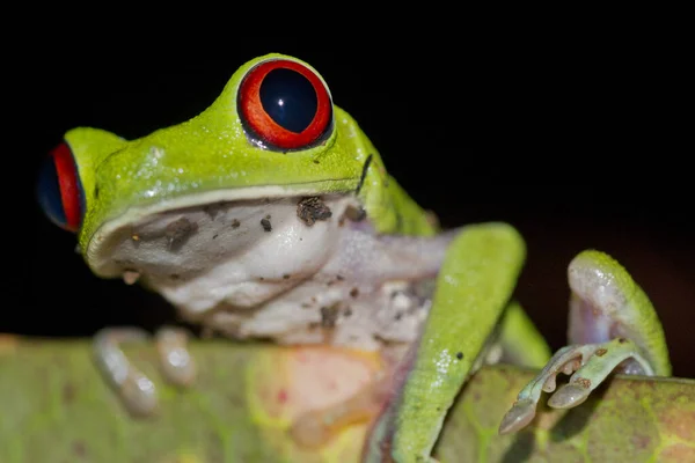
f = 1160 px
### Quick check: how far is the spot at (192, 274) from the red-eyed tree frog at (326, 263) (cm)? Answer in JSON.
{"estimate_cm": 0.8}

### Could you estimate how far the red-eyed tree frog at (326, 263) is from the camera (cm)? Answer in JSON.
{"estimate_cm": 7.3}

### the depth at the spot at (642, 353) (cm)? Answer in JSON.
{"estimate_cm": 7.0}

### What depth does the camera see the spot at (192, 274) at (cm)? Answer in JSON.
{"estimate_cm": 7.1}

